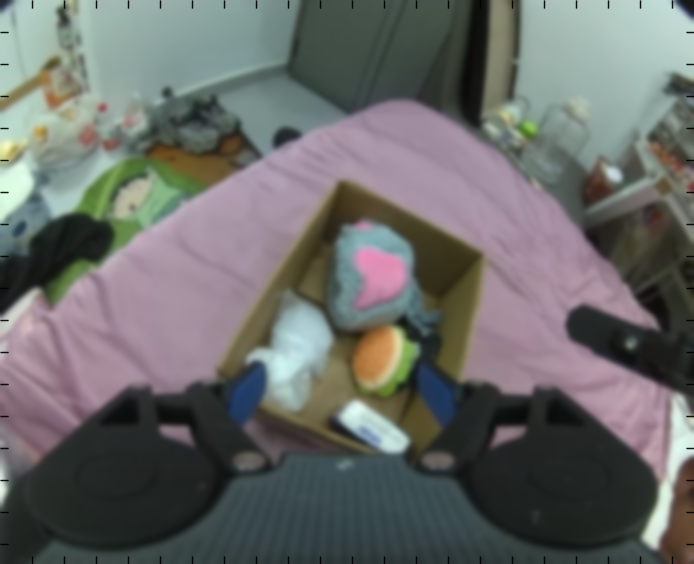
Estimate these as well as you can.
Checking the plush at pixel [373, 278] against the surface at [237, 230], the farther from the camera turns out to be the surface at [237, 230].
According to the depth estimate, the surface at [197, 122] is 0.887 metres from the camera.
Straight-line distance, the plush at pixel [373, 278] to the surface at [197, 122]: 0.981 metres.
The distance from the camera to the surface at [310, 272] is 0.316 metres.
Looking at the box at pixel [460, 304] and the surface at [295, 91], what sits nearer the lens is the box at pixel [460, 304].
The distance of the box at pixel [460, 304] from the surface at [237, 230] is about 0.233 metres.
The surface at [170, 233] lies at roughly 0.304 metres from the camera.
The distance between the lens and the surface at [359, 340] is 0.297 metres.
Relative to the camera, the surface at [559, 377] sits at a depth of 0.325 metres.
